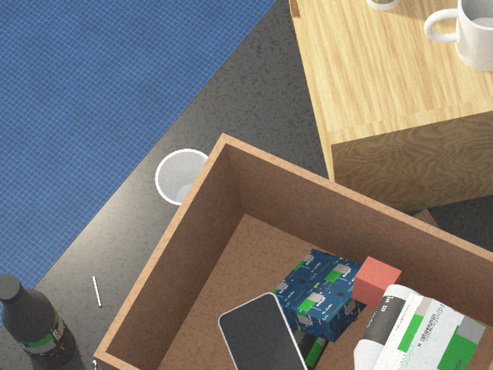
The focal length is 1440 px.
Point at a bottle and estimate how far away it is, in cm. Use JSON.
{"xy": [35, 324], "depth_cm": 167.2}
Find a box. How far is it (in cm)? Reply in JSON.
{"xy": [320, 295], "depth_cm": 169.1}
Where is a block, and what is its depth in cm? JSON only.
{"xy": [373, 281], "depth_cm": 164.5}
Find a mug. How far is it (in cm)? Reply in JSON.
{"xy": [467, 33], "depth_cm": 157.6}
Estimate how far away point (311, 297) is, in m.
1.691
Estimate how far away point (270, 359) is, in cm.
167.1
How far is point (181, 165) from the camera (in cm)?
184.7
